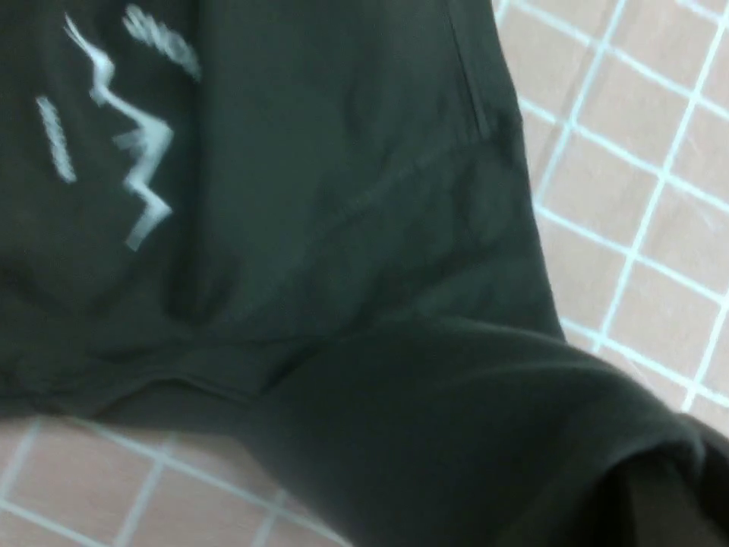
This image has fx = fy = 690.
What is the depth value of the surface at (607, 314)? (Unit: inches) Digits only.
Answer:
11.3
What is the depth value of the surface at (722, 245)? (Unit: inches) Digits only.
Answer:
11.6
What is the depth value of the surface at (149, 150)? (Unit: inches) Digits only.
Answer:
10.7
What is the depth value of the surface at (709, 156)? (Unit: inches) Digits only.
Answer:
11.8
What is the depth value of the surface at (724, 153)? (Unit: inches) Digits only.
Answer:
11.9
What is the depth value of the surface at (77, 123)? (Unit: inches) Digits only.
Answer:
10.6
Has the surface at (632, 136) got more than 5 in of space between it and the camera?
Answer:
Yes
